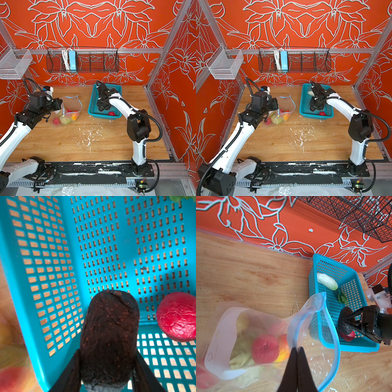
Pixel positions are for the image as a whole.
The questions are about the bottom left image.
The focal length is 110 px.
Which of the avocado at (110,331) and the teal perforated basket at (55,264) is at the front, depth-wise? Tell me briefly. Pretty sure it's the avocado.
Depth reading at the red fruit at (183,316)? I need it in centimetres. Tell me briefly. About 12.2 cm.
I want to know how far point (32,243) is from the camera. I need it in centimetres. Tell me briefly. The depth is 15.6 cm.
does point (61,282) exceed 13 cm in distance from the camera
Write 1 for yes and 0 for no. 1
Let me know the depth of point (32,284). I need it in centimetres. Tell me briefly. 14.6 cm.
